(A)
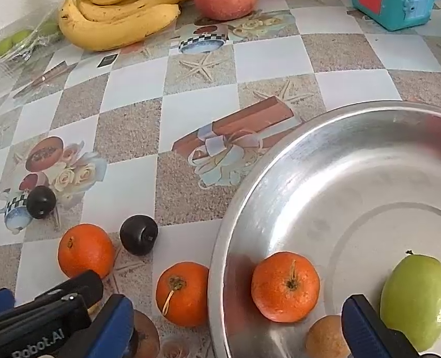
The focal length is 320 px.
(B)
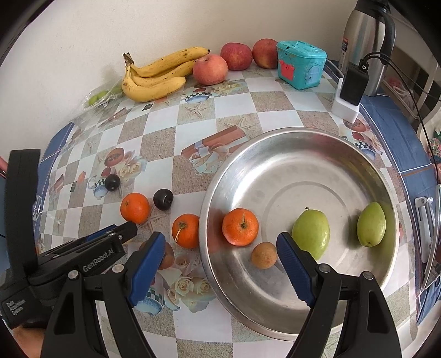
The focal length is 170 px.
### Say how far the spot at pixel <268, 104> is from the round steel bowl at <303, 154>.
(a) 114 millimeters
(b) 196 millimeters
a

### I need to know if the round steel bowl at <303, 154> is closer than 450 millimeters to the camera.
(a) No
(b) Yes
b

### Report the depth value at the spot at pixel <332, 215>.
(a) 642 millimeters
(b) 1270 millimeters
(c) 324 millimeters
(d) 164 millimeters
d

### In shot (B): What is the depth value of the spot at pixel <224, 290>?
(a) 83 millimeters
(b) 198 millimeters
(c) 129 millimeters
c

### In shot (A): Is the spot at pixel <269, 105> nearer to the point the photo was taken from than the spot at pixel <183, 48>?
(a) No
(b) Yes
b

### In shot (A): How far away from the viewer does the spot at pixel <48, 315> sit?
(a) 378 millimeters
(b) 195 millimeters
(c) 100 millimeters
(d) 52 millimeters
c

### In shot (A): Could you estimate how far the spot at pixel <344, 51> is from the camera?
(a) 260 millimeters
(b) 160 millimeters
a

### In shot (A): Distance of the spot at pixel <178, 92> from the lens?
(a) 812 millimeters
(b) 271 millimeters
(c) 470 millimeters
b

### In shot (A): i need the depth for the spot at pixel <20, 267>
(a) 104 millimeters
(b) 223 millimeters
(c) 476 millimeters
b

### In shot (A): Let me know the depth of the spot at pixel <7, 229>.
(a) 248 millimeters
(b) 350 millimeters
a

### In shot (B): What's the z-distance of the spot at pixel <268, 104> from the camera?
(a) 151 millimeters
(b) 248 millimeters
b

